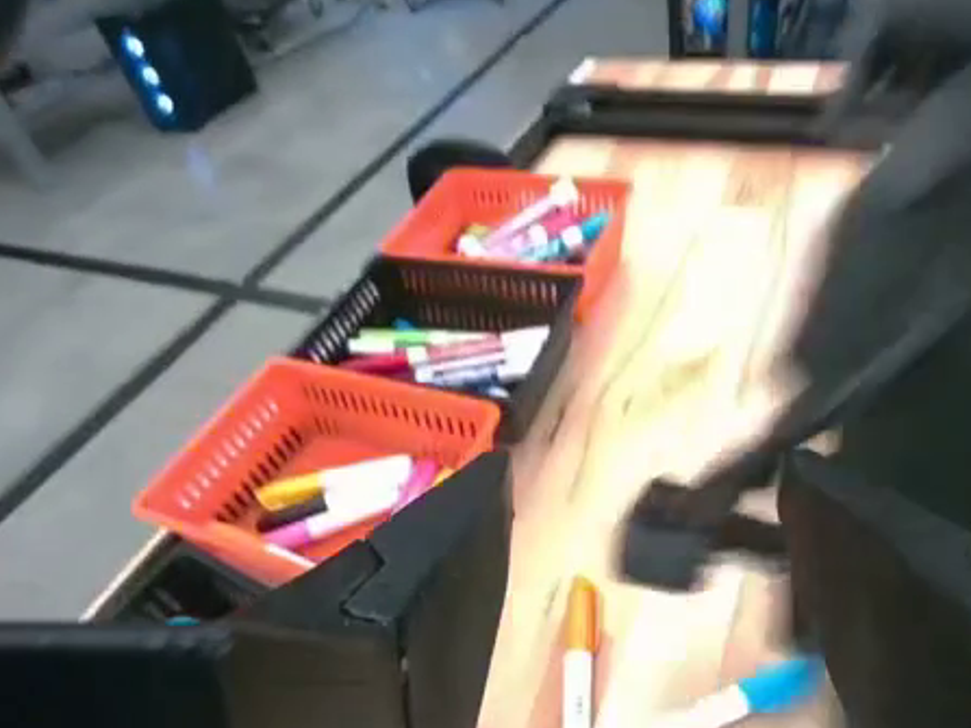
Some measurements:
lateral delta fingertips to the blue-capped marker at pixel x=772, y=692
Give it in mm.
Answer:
67 mm to the right
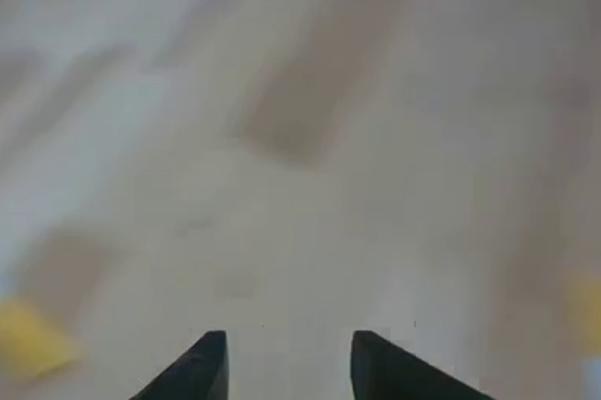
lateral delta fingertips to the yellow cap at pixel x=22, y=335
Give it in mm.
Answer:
94 mm to the left
